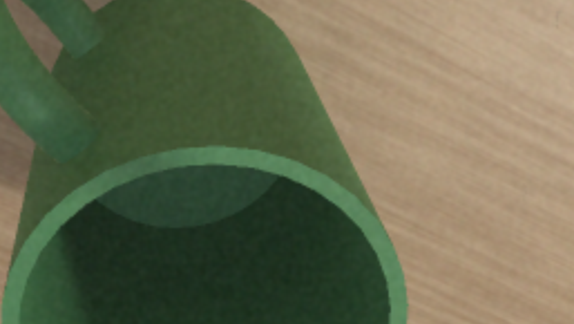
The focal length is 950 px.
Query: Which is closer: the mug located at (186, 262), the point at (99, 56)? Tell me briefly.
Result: The point at (99, 56) is the nearer one.
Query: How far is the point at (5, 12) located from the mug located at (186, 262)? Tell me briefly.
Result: I get 10.3 cm.
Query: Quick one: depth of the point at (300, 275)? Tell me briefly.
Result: Approximately 21.5 cm.
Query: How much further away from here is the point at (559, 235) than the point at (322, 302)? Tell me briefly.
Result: That's about 8.2 cm.
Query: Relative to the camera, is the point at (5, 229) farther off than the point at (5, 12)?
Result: Yes
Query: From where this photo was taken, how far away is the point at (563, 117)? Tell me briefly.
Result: Estimated at 26.7 cm.
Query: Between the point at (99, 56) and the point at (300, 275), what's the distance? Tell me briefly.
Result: About 6.6 cm apart.
